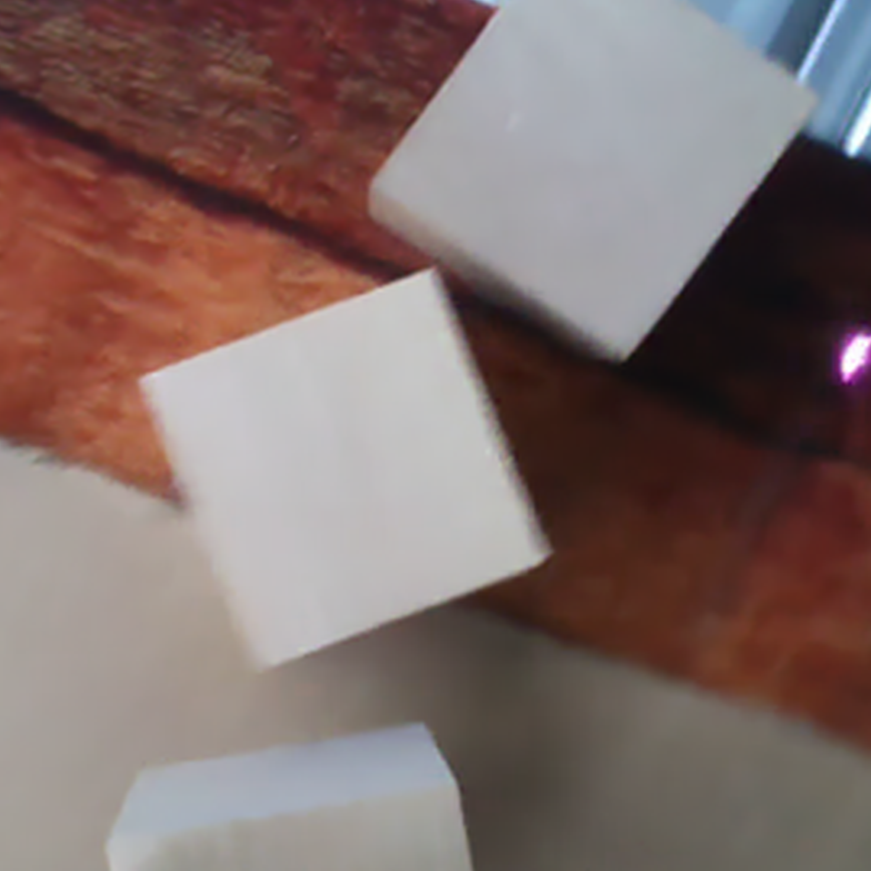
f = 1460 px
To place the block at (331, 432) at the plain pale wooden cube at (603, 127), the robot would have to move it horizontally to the right in the image.
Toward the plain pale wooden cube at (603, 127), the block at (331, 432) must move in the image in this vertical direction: up.
